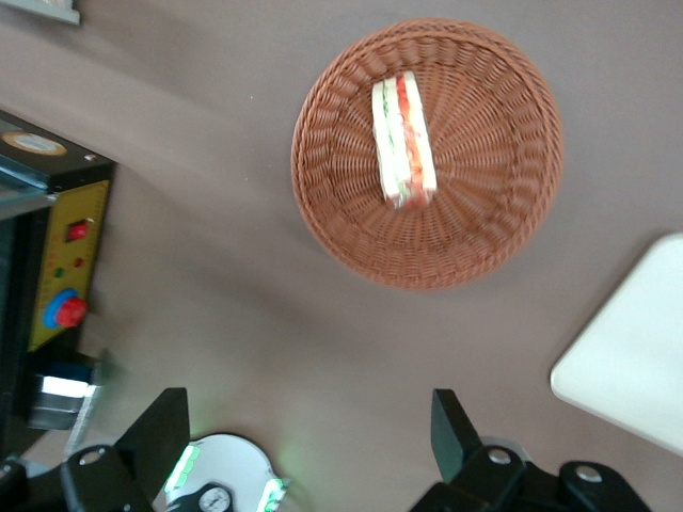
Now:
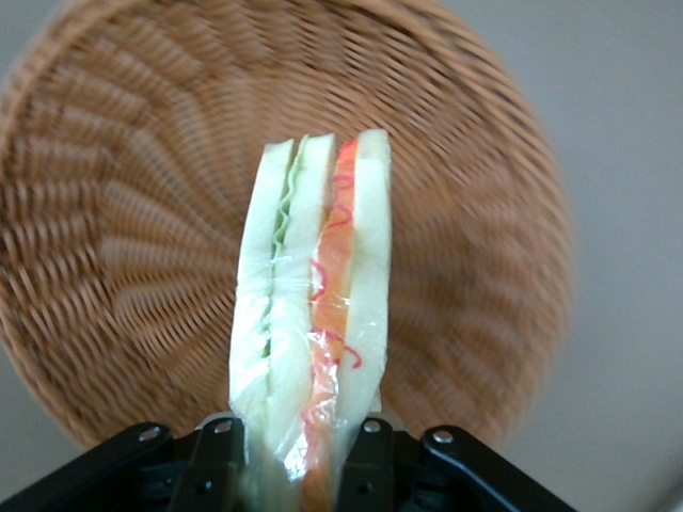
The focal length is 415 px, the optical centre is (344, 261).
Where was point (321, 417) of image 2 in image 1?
moved
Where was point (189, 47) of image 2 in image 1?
[385, 60]
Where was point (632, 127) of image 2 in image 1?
[595, 78]
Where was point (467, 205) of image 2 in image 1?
[514, 124]
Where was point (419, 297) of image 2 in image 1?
[490, 173]
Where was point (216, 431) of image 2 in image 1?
on the gripper
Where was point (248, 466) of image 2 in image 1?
on the gripper
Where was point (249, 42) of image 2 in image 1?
[412, 55]
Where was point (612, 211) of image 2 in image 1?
[587, 122]
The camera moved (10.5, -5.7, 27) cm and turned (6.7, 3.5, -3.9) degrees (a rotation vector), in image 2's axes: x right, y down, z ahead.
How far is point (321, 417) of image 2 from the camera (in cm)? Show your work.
Match in image 1: it moved, so can't triangulate
Estimated depth ≈ 10.6 cm
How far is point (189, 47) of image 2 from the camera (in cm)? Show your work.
Match in image 1: (385, 60)
Lens distortion: small
Without the rotation = (385, 60) rotated by (-6.7, -3.5, 3.9) degrees = (369, 120)
Parallax in x = 369 - 189 = 180 px
Pixels from centre = 369 - 344 = 25 px
Depth = (focal length · move right - pixels from centre · move ahead) / parallax = (415 · 10.5 - 25 · 27) / 180 = (4357.5 - 675) / 180 = 3682.5 / 180 = 20.5 cm
